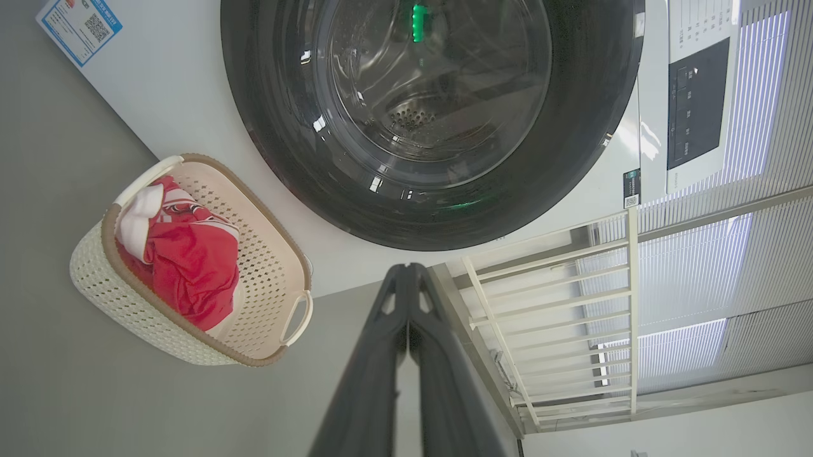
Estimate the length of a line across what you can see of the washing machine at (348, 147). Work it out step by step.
Physical span ≈ 90.0 cm
Endpoints: (148, 147), (721, 147)
Apparent span = 721 - 148 = 573 px
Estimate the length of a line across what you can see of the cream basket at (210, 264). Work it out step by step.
Physical span ≈ 26.0 cm
Endpoints: (145, 340), (263, 204)
Apparent span = sqrt((263 - 145)^2 + (340 - 204)^2) = 180 px
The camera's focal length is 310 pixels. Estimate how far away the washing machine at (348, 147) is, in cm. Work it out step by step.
Depth = focal length * physical span / apparent span = 310 * 90.0 / 573 = 48.7 cm
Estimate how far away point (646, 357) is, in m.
2.481
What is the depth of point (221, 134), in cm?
47.0
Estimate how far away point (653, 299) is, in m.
2.059
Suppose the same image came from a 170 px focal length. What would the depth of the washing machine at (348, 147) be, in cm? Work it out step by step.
Depth = focal length * physical span / apparent span = 170 * 90.0 / 573 = 26.7 cm
